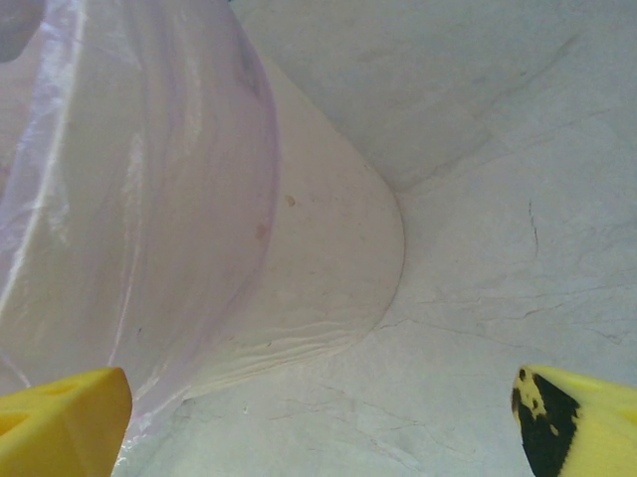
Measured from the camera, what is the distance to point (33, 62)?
26.3 cm

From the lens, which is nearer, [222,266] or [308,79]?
[222,266]

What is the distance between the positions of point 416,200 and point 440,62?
0.135 metres

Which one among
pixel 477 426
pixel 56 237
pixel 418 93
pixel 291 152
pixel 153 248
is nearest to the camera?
pixel 56 237

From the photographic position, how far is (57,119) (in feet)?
0.292

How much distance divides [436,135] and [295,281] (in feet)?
0.766

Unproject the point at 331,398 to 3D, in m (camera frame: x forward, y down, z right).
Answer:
(0.364, 0.149, 0.017)

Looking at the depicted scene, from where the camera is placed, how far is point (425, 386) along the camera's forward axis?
1.057 feet

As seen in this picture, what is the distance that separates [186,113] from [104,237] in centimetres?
4.3

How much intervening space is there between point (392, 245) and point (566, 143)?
0.155 metres

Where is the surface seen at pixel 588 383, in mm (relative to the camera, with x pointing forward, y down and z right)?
(80, 30, 57)

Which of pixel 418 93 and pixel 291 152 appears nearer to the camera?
pixel 291 152

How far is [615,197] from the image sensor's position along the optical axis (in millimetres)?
277

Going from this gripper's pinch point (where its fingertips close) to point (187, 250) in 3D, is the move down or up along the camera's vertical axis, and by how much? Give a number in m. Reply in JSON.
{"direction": "up", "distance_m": 0.031}

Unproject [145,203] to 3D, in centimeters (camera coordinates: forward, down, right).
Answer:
(10.9, -1.0, -4.7)

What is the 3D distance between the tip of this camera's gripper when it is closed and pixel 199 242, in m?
0.066

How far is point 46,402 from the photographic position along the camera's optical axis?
0.072 m

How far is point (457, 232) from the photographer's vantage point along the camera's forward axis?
0.331m

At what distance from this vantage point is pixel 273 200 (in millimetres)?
163

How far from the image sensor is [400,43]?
0.392m

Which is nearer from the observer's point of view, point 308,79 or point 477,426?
point 477,426

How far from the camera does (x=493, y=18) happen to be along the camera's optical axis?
0.347 metres

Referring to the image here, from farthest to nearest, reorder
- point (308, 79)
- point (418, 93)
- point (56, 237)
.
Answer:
point (308, 79) > point (418, 93) > point (56, 237)

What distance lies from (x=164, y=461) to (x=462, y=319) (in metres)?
0.388

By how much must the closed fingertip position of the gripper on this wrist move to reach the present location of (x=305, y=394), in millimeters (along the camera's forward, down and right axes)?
(287, 115, -10)

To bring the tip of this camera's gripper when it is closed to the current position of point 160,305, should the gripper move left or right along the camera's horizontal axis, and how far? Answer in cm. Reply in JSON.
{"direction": "left", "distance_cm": 5.2}

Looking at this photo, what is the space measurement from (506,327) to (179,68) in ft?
0.945
